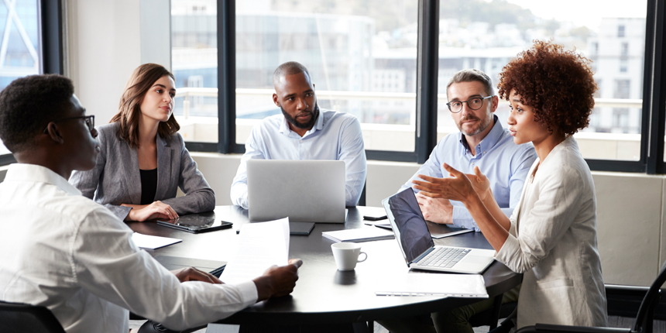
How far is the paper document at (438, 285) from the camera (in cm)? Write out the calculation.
Endpoints: (376, 285), (485, 287)
Real span ~ 27.9 cm
Apparent span = sqrt((485 - 376)**2 + (287 - 285)**2) = 109 px
Focal length ~ 540 px
Distance from the camera = focal length * real span / apparent span = 540 * 27.9 / 109 = 138.2 cm
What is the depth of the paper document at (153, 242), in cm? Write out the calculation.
Endpoints: (132, 234), (181, 242)
Real span ~ 16.6 cm
Apparent span = sqrt((181 - 132)**2 + (242 - 234)**2) = 50 px
Distance from the camera = focal length * real span / apparent span = 540 * 16.6 / 50 = 179.3 cm
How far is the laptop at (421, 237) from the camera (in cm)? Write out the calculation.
Endpoints: (383, 200), (481, 273)
Real span ~ 37.4 cm
Apparent span = sqrt((481 - 383)**2 + (273 - 200)**2) = 122 px
Distance from the camera = focal length * real span / apparent span = 540 * 37.4 / 122 = 165.5 cm
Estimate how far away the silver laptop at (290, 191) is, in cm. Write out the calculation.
Endpoints: (247, 190), (345, 192)
Real span ~ 36.8 cm
Apparent span = sqrt((345 - 247)**2 + (192 - 190)**2) = 98 px
Distance from the camera = focal length * real span / apparent span = 540 * 36.8 / 98 = 202.8 cm
